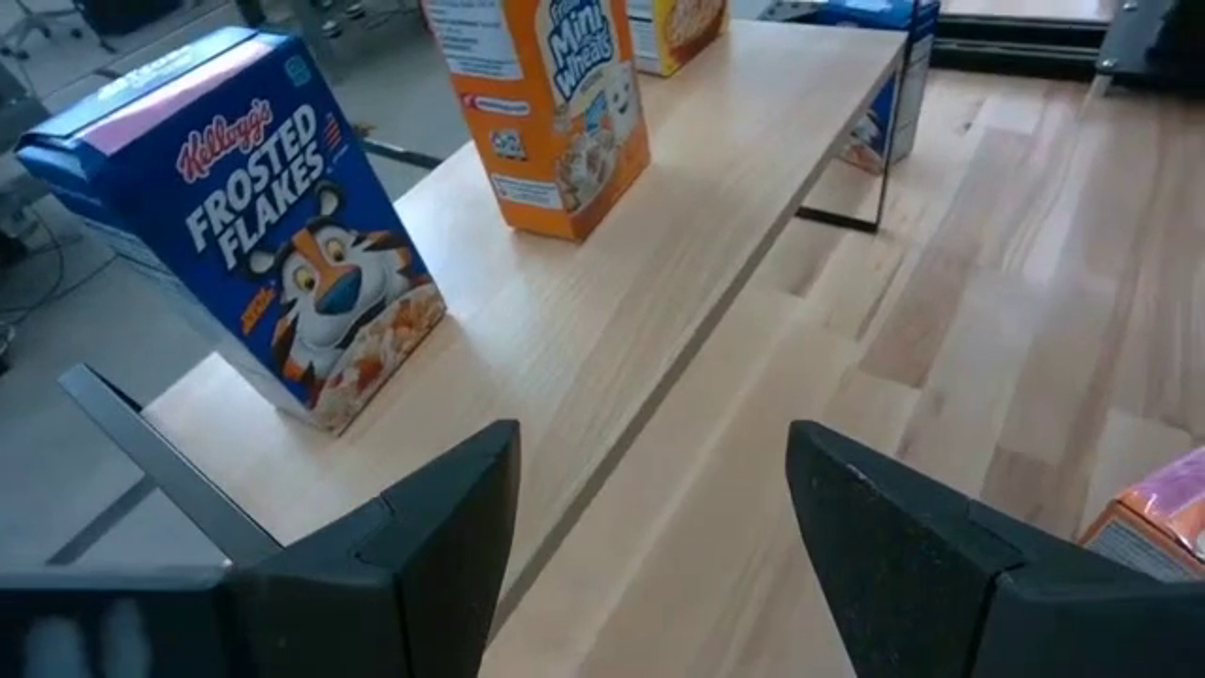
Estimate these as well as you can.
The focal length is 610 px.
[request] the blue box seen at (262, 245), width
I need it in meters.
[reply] 0.073 metres
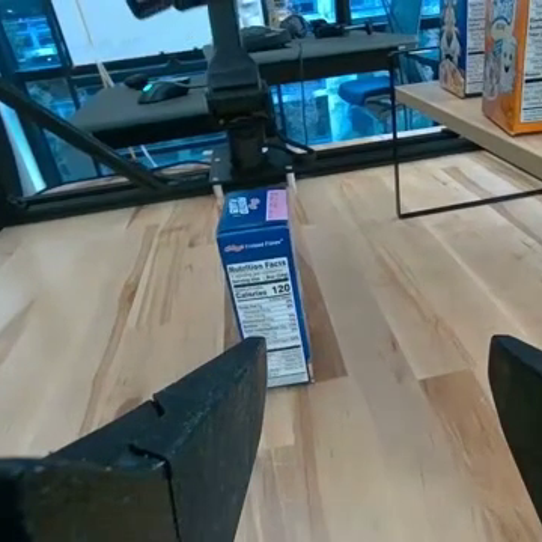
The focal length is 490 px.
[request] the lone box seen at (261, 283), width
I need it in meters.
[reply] 0.042 metres
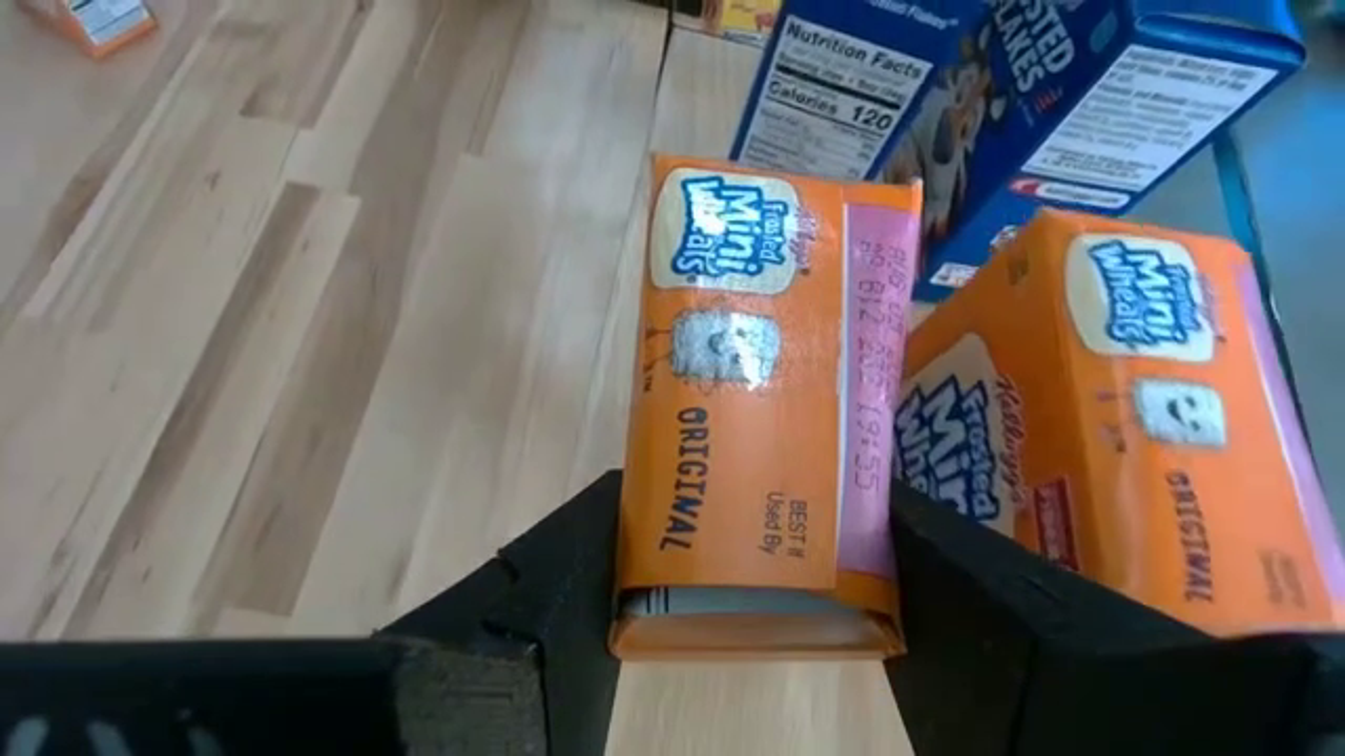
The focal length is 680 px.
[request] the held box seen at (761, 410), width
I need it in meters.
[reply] 0.034 metres
